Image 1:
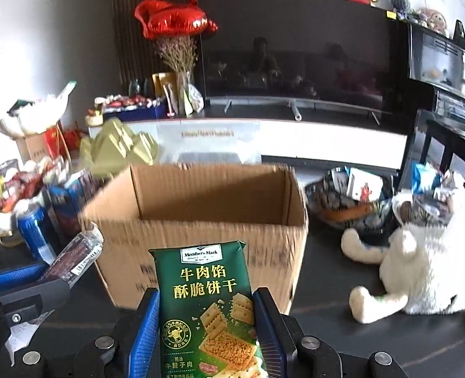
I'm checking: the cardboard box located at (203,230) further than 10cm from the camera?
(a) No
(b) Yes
b
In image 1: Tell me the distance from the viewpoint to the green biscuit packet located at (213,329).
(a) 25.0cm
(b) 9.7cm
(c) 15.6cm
b
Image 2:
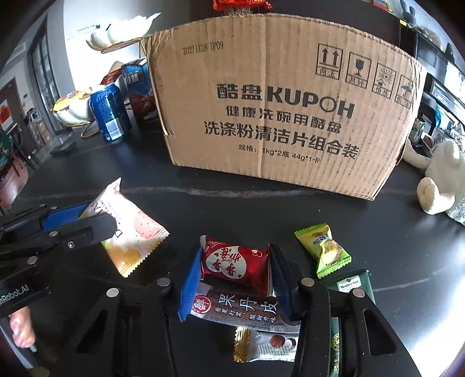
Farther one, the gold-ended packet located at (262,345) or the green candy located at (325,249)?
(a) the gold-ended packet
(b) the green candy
b
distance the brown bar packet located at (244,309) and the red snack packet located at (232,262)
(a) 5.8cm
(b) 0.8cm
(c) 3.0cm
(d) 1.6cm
c
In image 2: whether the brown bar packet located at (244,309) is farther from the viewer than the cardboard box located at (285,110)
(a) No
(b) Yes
a
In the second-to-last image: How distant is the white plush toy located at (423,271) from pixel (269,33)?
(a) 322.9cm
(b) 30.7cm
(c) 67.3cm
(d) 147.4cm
d
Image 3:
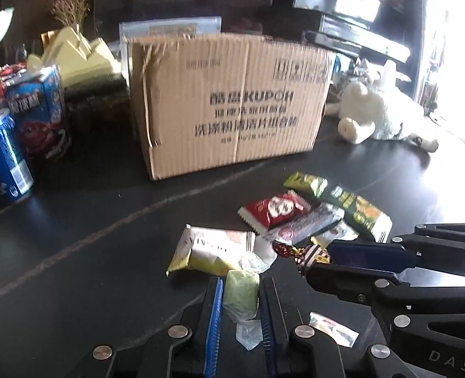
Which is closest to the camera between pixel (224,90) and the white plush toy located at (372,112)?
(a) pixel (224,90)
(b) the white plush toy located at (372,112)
a
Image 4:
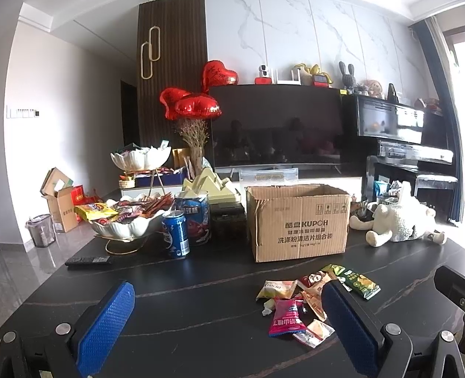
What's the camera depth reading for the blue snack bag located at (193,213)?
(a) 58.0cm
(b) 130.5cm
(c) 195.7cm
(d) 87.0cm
a
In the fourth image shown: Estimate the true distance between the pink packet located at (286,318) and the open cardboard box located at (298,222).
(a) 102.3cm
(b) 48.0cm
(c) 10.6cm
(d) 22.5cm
d
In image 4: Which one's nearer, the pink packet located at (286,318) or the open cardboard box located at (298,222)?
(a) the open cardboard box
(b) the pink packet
b
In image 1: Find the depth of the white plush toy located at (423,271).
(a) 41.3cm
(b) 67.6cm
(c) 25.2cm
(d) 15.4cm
c
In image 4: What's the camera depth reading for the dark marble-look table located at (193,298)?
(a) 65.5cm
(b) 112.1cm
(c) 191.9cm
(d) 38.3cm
d
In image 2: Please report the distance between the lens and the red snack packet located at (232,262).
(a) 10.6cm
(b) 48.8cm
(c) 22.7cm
a
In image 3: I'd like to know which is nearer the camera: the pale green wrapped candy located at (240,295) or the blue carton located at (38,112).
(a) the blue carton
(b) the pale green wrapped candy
b
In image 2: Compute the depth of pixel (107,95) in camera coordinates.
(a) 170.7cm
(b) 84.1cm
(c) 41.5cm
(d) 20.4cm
d
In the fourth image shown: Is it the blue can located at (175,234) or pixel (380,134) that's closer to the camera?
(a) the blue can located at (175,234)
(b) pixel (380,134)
a
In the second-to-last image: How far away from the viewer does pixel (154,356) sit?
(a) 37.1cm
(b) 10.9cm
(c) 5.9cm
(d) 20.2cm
c
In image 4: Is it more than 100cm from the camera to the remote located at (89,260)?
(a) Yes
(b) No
b
